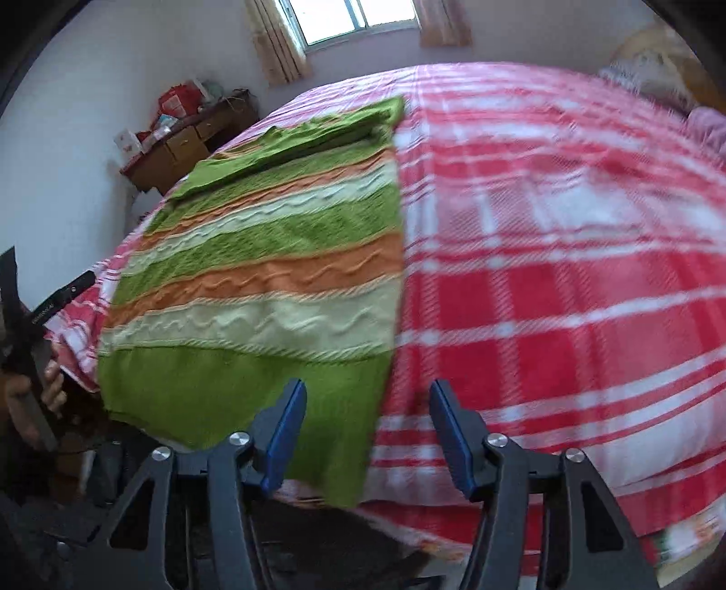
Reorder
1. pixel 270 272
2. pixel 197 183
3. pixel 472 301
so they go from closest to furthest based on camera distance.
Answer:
pixel 472 301 < pixel 270 272 < pixel 197 183

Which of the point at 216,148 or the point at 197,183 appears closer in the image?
the point at 197,183

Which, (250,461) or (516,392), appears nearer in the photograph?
(250,461)

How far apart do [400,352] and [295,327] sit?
0.212 feet

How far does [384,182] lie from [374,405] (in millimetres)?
168

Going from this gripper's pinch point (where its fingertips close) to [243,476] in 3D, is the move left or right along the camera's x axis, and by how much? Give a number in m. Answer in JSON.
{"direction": "left", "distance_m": 0.036}

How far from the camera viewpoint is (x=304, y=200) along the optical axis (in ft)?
0.735

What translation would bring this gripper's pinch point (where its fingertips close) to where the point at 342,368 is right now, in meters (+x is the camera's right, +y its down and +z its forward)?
(-0.013, -0.008, 0.011)

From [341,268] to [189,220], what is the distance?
26.5 centimetres

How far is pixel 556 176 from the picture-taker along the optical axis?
0.534 feet

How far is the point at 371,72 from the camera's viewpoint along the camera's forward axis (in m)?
1.562

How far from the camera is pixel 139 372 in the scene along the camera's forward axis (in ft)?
0.621

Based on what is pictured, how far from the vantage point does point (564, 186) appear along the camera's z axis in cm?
15.4

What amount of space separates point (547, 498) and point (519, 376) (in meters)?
0.060

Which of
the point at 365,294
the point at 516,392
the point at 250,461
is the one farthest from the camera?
the point at 365,294

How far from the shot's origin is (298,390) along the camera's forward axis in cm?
10.9

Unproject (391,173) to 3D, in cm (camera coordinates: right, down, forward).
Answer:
(2.2, -11.6, 21.2)

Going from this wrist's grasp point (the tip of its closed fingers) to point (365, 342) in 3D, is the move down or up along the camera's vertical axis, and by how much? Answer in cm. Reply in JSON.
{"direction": "up", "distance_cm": 2.1}

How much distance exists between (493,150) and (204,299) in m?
0.284

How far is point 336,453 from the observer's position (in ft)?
0.398

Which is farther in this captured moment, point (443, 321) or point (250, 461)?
point (443, 321)

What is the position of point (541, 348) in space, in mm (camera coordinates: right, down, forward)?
(83, 17, 112)

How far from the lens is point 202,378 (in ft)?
0.543

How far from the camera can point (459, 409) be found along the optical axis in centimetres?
9.3

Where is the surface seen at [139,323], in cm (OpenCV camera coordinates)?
(-24.2, 1.2, 22.6)

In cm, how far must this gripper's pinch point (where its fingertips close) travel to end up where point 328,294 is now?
6.3

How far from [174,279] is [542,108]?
536 mm
